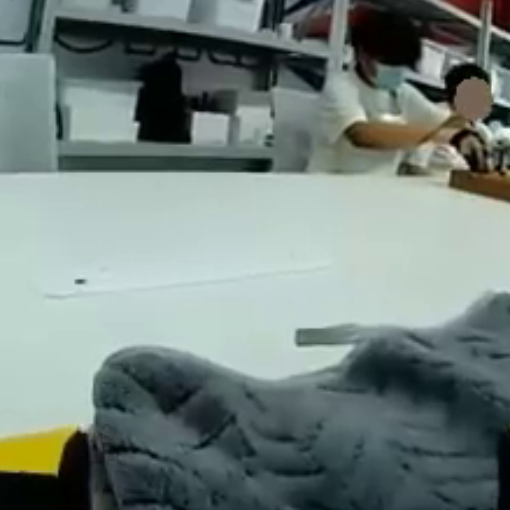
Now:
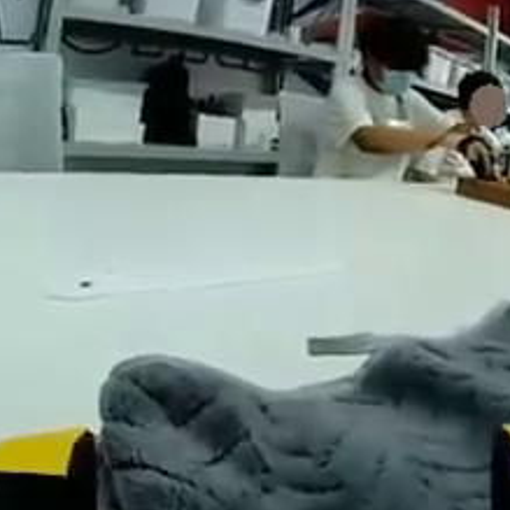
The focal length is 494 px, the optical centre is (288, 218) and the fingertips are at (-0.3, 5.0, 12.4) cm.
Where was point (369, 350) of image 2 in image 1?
[354, 340]
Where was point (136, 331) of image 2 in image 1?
[129, 325]
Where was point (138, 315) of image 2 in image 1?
[132, 311]
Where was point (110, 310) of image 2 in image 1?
[104, 307]
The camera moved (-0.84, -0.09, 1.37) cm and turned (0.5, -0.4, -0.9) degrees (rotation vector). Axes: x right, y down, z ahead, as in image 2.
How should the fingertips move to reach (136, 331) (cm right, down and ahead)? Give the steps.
Match in image 1: (129, 325)
Lens distortion: too large to triangulate
Depth ≈ 30.6 cm
Right of the camera ≈ -10.0 cm
Down from the camera ≈ 7.4 cm
Offset = (right, down, depth) − fingertips = (-10.0, 7.4, 30.6) − (-0.3, 5.0, 12.4) = (-9.7, 2.4, 18.2) cm
Between the fingers? no
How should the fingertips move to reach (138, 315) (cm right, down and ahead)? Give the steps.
Match in image 1: (132, 311)
Lens distortion: small
Without the rotation = (132, 311) rotated by (-0.5, 0.4, 0.9) degrees = (134, 313)
Disparity in x = 134 − 138 = -4 px, too small to triangulate
Depth ≈ 33.0 cm
Right of the camera ≈ -10.5 cm
Down from the camera ≈ 6.8 cm
Offset = (right, down, depth) − fingertips = (-10.5, 6.8, 33.0) − (-0.3, 5.0, 12.4) = (-10.2, 1.8, 20.6) cm
Between the fingers? no
